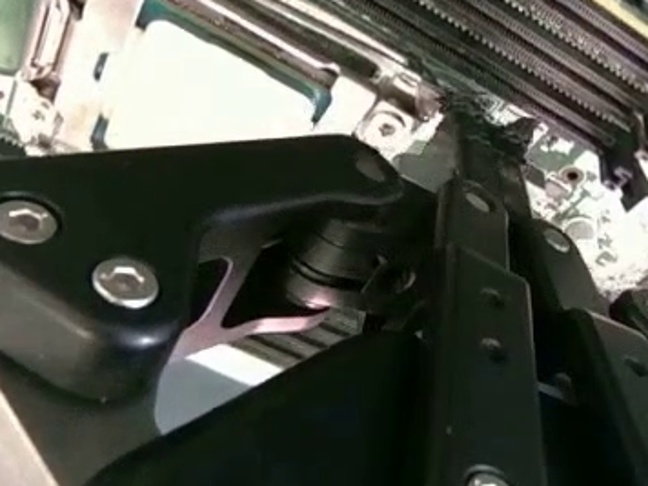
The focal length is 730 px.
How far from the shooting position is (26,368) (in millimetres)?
76

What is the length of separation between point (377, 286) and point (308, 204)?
0.063 ft

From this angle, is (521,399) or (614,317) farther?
(614,317)

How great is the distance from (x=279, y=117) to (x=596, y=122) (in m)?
0.069

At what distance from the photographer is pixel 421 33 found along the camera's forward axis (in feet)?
0.468

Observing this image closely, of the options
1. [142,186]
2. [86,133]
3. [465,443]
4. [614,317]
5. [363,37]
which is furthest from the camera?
[86,133]

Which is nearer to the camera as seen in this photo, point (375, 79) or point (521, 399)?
point (521, 399)

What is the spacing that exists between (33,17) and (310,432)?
0.403 feet

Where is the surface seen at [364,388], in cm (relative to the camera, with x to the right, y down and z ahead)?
(0.5, 1.6, 7.9)

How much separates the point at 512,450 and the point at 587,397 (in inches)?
0.87

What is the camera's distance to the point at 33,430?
0.234ft

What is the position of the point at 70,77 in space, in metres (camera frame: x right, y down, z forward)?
(-0.056, -0.037, 0.165)

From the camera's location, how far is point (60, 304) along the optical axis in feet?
0.234

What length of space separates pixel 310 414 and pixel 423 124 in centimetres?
9.4

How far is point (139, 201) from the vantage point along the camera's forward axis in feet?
0.287

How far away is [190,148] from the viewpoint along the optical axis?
10.1 centimetres

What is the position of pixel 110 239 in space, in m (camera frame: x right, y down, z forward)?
(-0.023, 0.000, 0.080)

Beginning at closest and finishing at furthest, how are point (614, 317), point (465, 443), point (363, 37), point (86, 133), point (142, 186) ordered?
point (465, 443), point (142, 186), point (614, 317), point (363, 37), point (86, 133)

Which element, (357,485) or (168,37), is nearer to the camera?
(357,485)

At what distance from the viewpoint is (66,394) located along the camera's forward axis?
0.075m

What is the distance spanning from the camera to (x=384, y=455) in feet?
0.238

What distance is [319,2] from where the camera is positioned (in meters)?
0.143
